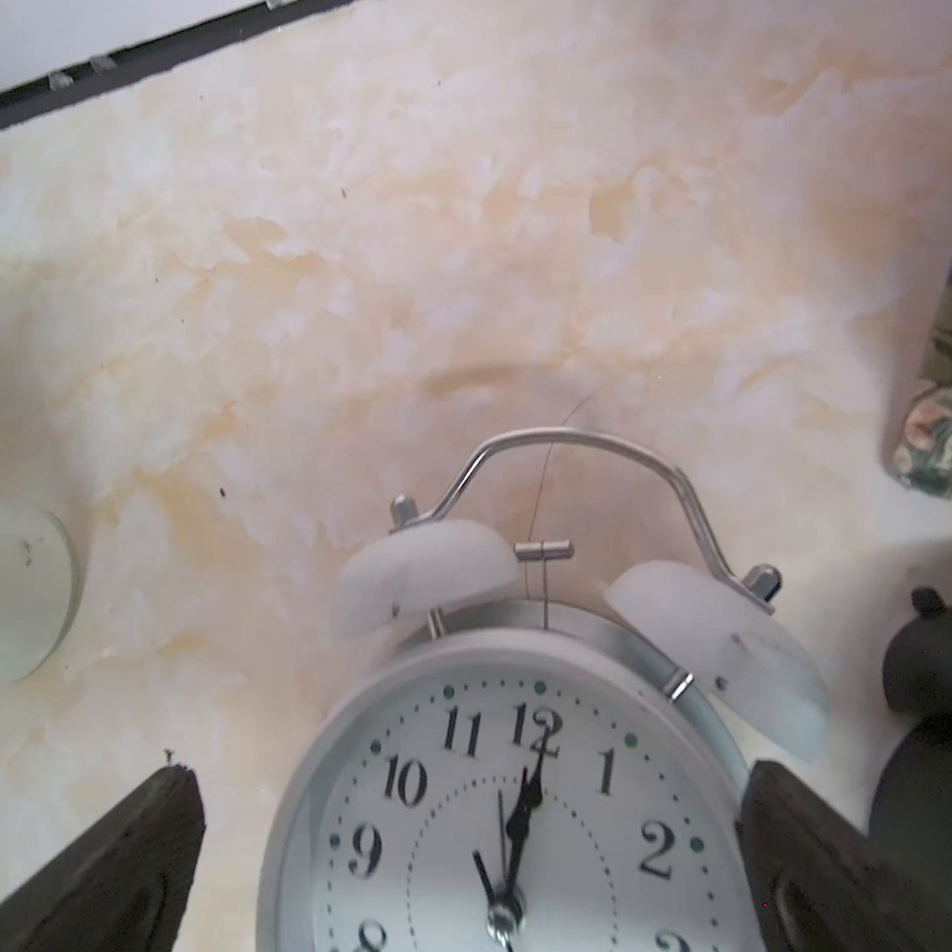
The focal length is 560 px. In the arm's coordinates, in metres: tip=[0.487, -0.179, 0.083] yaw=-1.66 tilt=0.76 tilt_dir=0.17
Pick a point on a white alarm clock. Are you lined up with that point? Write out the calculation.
White alarm clock: pixel (506, 848)
Going straight down, the gripper lands at: (483, 775)
Offset right in the picture ≈ 0.004 m
Offset up in the picture ≈ -0.013 m
Picture right, in the arm's axes = (cos(yaw), sin(yaw)) = (cos(-1.66), sin(-1.66)) = (-0.089, -0.996)
Picture up, in the arm's axes = (-sin(yaw), cos(yaw)) = (0.996, -0.089)
Move = offset right × picture right + offset up × picture up = 0.004 × (-0.089, -0.996) + (-0.013) × (0.996, -0.089) = (-0.013, -0.003) m
Target = tip + move = (0.487, -0.179) + (-0.013, -0.003) = (0.474, -0.182) m
Length of the move = √((-0.013)² + (-0.003)²) = 0.013 m
Lined up (within 0.02 m)? 0.013 < 0.02, so yes
